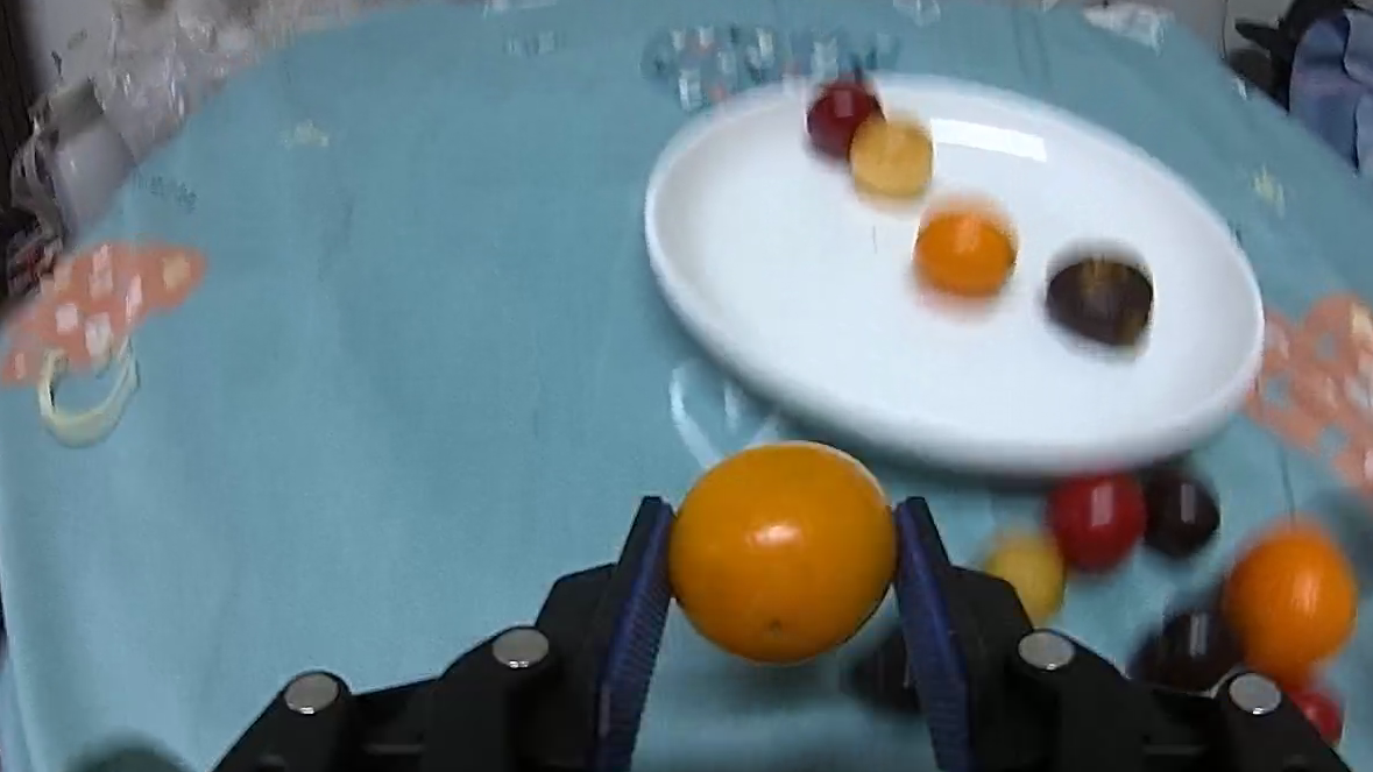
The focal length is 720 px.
Assuming identical actual sizes, which would cover more pixels: the red fruit at (1094, 515) or the small orange fruit at (964, 246)?
Answer:
the red fruit
If paper is unrolled rightward across the image from beyond both, which of the smooth orange fruit at (783, 540) or the dark wrinkled fruit at (1101, 299) vanishes under it second?
Answer:
the dark wrinkled fruit
If the left and right halves of the photo were swapped, would the red fruit at (1094, 515) end up in the left half?
Answer:
yes
Asked which side of the smooth orange fruit at (783, 540) the dark wrinkled fruit at (1101, 299) is on, which answer would be the truth, left or right?
Answer:
right
The red fruit at (1094, 515) should sit in the middle of the final image. Trimming is not allowed, only adding canvas: which side, left or right?
Answer:
right
To bring the small orange fruit at (964, 246) to the middle of the view, should the image content be dragged right or left?
Answer:
left
